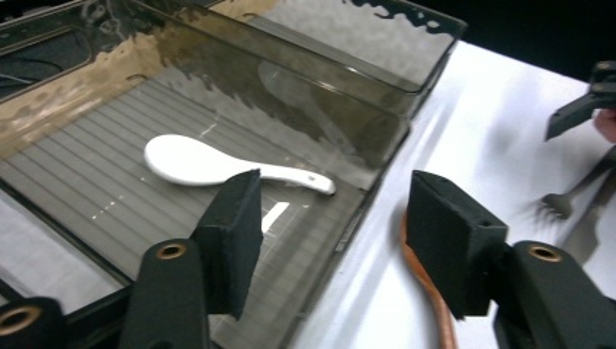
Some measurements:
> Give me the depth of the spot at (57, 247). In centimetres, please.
The spot at (57, 247) sits about 19.0 centimetres away.
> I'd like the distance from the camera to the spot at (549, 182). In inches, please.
11.0 inches or so.
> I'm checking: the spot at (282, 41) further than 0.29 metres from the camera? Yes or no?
no
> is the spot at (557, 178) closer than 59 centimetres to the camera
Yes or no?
yes
